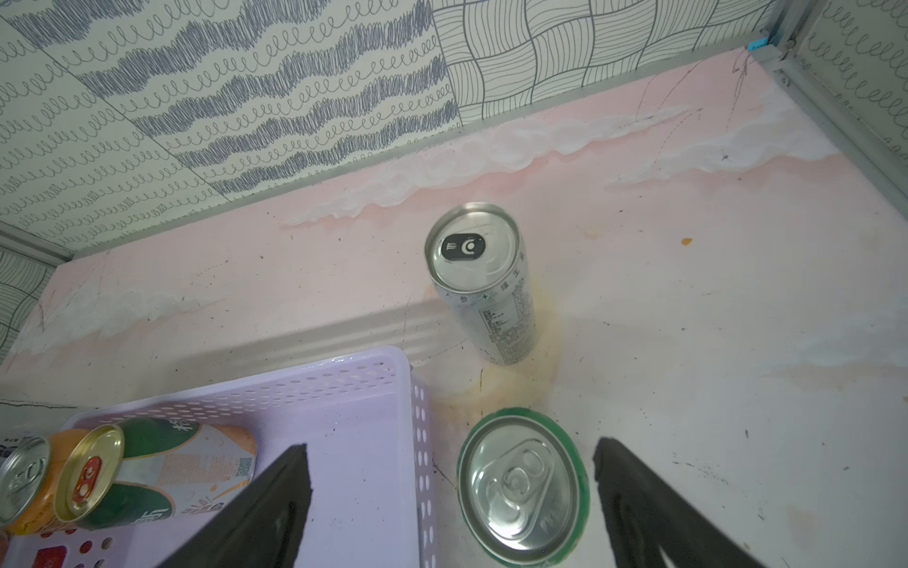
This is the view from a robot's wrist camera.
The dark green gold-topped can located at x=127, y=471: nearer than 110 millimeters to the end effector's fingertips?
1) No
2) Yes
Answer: 1) No
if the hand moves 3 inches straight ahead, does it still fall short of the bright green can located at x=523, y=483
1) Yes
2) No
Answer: 2) No
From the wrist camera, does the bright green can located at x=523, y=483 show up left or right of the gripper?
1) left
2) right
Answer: 2) right
